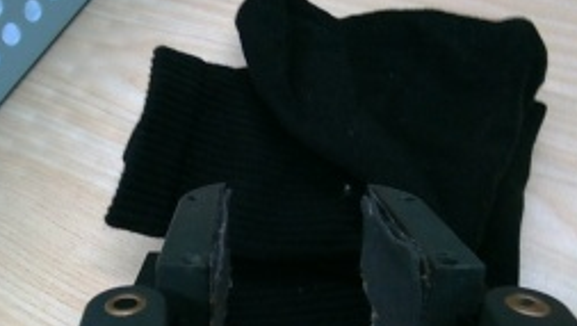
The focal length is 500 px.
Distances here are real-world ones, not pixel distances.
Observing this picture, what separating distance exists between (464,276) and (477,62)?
0.14m

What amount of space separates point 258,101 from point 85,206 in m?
0.08

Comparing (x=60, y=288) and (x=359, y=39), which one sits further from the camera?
(x=359, y=39)

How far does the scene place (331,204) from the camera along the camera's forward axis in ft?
0.57

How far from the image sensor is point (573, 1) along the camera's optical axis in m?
0.23

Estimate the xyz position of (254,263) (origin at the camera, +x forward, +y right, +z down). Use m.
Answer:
(0.164, -0.012, 0.034)

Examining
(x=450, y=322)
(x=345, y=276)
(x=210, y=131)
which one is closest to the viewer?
(x=450, y=322)

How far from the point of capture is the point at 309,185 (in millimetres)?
177

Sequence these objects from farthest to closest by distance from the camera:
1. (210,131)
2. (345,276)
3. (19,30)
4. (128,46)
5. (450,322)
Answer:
(128,46)
(19,30)
(210,131)
(345,276)
(450,322)

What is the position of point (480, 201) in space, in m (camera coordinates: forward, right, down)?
(0.170, 0.063, 0.013)

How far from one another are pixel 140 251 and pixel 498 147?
0.437ft

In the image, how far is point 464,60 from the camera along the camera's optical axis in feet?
0.64

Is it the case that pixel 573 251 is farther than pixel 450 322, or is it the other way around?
pixel 573 251

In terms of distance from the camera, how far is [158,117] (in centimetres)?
17.8

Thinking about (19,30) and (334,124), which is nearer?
(334,124)

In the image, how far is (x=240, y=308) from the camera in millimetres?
158

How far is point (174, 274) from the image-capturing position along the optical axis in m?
0.07

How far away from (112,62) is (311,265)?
13.3 centimetres

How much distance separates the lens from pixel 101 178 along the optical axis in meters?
0.20

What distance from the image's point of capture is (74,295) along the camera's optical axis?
0.17 m

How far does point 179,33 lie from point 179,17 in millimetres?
10

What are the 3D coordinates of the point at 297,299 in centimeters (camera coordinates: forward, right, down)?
(16.1, 0.3, 4.5)

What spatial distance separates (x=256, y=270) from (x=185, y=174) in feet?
0.15
